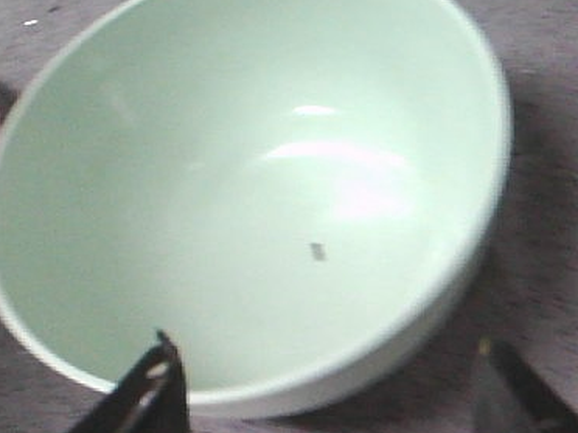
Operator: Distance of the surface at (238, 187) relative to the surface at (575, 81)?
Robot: Around 16.9 cm.
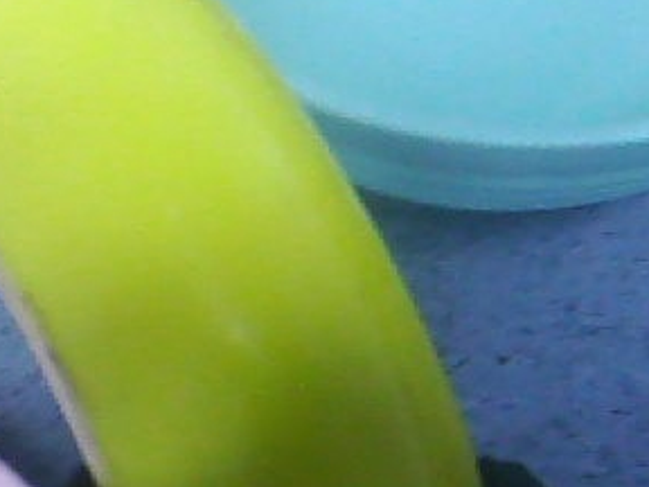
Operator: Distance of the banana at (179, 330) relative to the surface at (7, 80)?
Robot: Around 2.2 cm.
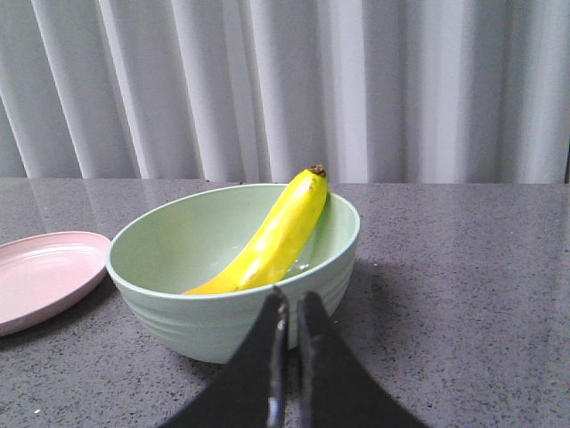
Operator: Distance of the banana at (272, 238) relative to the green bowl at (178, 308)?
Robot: Around 12.9 cm.
